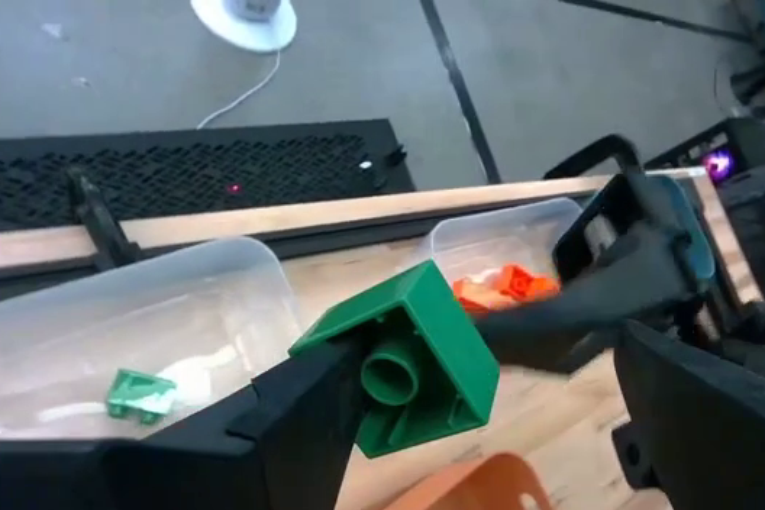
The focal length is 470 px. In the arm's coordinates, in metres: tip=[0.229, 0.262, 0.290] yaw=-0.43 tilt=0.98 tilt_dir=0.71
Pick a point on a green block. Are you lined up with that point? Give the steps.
Green block: pixel (417, 377)
Spot straight below the gripper: (489, 347)
Gap right in the picture: about -0.019 m
Gap up in the picture: about -0.010 m
Picture right, in the arm's axes = (cos(yaw), sin(yaw)) = (cos(-0.43), sin(-0.43)) = (0.909, -0.417)
Picture up, in the arm's axes = (-sin(yaw), cos(yaw)) = (0.417, 0.909)
Move = gap right * picture right + gap up * picture up = -0.019 * (0.909, -0.417) + (-0.010) * (0.417, 0.909) = (-0.021, -0.001) m
New position = tip + move = (0.229, 0.262) + (-0.021, -0.001) = (0.208, 0.261) m
Distance to move = sqrt((-0.021)^2 + (-0.001)^2) = 0.021 m
Lined up (within 0.02 m)? 0.021 >= 0.02, so no
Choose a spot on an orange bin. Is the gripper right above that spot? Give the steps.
Orange bin: pixel (475, 491)
Spot straight below the gripper: (489, 347)
Gap right in the picture: about 0.188 m (as if seen from straight overhead; perspective puts the point's pixel left of the landing spot)
Gap up in the picture: about -0.012 m
Picture right, in the arm's axes = (cos(yaw), sin(yaw)) = (cos(-0.43), sin(-0.43)) = (0.909, -0.417)
Picture up, in the arm's axes = (-sin(yaw), cos(yaw)) = (0.417, 0.909)
Move = gap right * picture right + gap up * picture up = 0.188 * (0.909, -0.417) + (-0.012) * (0.417, 0.909) = (0.166, -0.089) m
New position = tip + move = (0.229, 0.262) + (0.166, -0.089) = (0.395, 0.173) m
Distance to move = sqrt(0.166^2 + (-0.089)^2) = 0.188 m
Lined up (within 0.02 m)? 0.188 >= 0.02, so no
